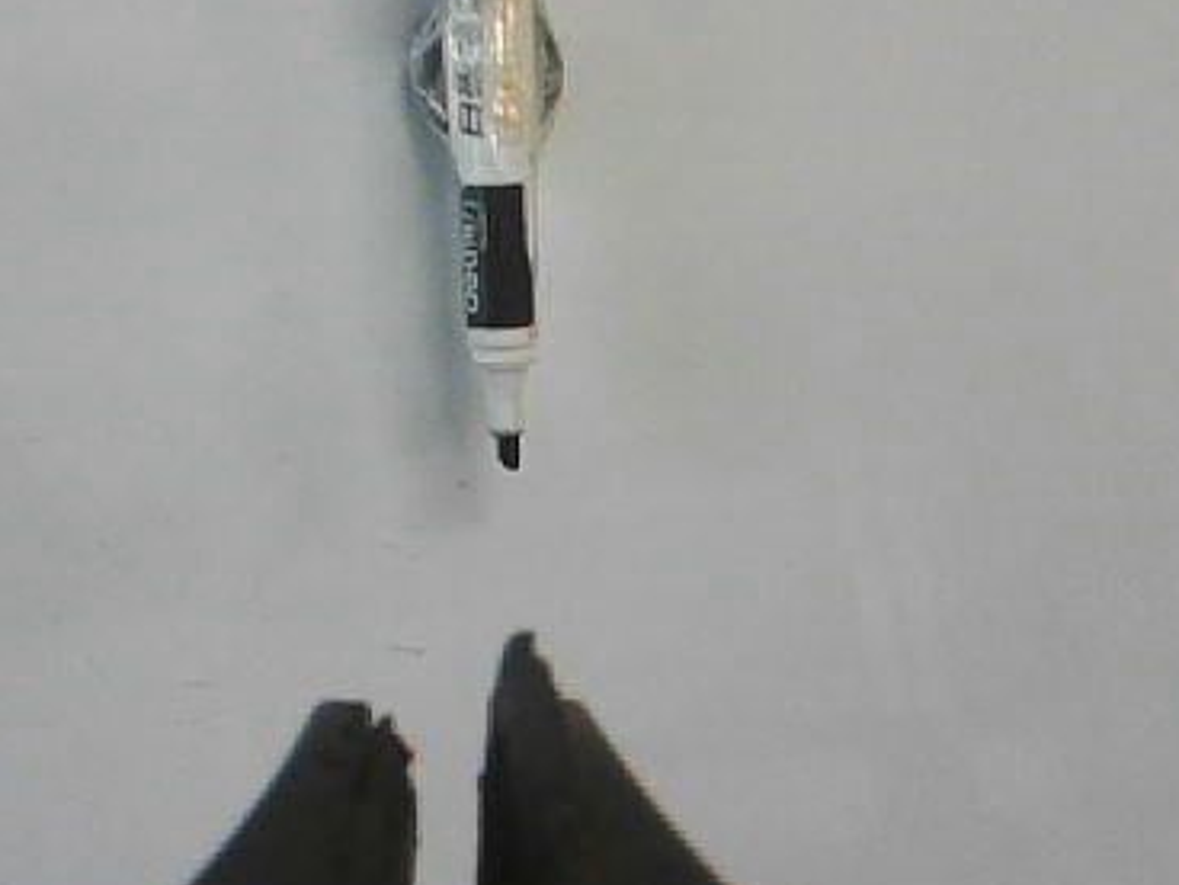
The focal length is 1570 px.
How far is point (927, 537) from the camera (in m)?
0.357
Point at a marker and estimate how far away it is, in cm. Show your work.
Position in the image: (485, 56)
Edge pixels: (430, 112), (549, 112)
Size in pixels = 549 - 430 = 119 px
Physical size ≈ 2.4 cm
Depth = focal length * physical size / size in pixels = 1570 * 2.4 / 119 = 31.7 cm
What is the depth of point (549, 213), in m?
0.329
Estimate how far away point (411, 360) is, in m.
0.335
